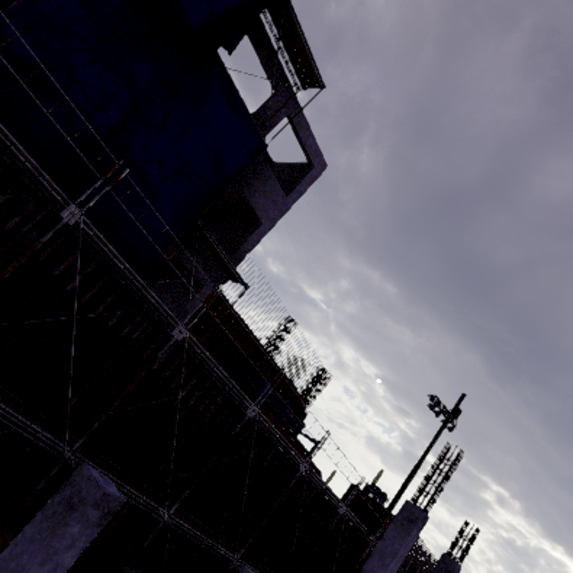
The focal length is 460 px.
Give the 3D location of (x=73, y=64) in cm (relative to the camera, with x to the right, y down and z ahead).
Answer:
(-613, -633, 1287)

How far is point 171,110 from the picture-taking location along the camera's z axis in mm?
15234

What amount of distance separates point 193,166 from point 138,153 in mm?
2130

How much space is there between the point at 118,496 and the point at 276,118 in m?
17.5

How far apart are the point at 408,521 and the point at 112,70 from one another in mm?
15985

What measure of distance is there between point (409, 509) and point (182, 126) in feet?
46.3

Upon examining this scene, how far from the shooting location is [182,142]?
621 inches

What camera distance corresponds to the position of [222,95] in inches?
647

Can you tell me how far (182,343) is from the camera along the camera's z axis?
45.6 feet

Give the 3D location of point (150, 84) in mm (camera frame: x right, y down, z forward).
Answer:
(-4402, -6408, 14555)

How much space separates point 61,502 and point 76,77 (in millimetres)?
11673

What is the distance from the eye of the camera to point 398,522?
1388 centimetres

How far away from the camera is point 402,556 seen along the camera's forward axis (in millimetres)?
13572

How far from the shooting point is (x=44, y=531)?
19.7ft

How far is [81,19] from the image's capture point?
504 inches

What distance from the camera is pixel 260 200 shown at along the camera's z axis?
68.6ft

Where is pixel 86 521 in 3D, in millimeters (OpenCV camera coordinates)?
(-2826, 3291, 6194)
